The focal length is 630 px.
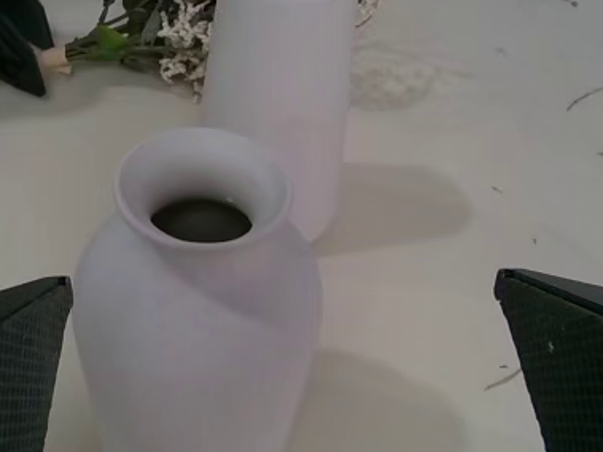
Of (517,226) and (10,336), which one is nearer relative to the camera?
(10,336)

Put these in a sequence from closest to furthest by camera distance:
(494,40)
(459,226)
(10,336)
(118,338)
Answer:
1. (10,336)
2. (118,338)
3. (459,226)
4. (494,40)

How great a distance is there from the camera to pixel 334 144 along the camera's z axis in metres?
0.308

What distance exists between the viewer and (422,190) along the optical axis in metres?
0.382

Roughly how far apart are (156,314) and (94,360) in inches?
1.26

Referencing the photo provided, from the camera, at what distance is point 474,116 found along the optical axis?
44.6 centimetres

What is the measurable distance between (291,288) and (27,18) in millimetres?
303

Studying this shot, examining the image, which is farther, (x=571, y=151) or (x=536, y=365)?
(x=571, y=151)

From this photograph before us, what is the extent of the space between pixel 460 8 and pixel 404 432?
41.2 centimetres

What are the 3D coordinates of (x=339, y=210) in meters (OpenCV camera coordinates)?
(0.021, -0.009, 0.359)

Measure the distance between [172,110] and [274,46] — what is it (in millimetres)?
158

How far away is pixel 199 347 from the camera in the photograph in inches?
6.69

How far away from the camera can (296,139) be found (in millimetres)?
293

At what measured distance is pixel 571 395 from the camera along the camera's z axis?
84 millimetres

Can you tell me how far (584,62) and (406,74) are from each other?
159mm

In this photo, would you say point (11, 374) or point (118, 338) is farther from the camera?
point (118, 338)

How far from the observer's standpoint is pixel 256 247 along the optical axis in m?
0.164

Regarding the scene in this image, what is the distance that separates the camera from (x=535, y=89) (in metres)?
0.484

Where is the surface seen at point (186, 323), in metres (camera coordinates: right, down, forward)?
(-0.031, 0.026, 0.167)

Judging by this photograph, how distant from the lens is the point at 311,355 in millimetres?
198

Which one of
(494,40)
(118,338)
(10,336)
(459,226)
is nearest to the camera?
(10,336)

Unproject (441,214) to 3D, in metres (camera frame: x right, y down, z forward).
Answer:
(0.079, -0.007, 0.371)
